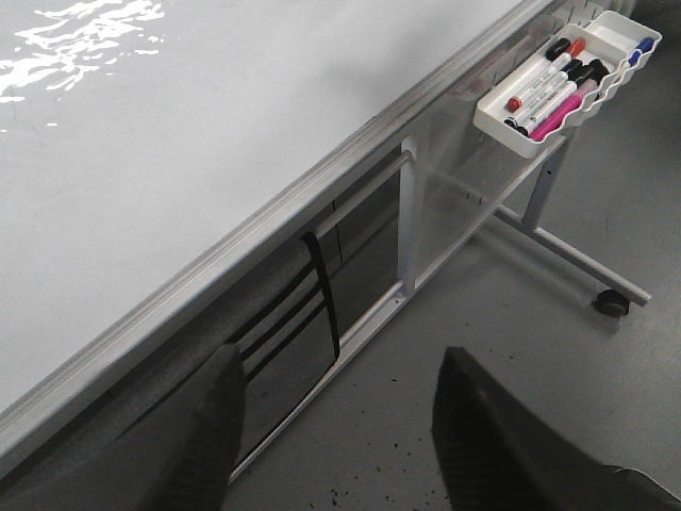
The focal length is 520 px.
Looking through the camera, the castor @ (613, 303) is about one thousand one hundred eighty-four millimetres away.
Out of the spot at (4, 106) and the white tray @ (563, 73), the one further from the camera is the white tray @ (563, 73).
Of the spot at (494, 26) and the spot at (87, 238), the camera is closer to the spot at (87, 238).
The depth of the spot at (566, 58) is six hundred thirty-eight millimetres.
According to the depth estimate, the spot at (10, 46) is two hundred fifty-four millimetres from the camera.
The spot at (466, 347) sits one thousand one hundred eighty-three millimetres from the camera.
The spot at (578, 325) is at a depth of one thousand two hundred millimetres.
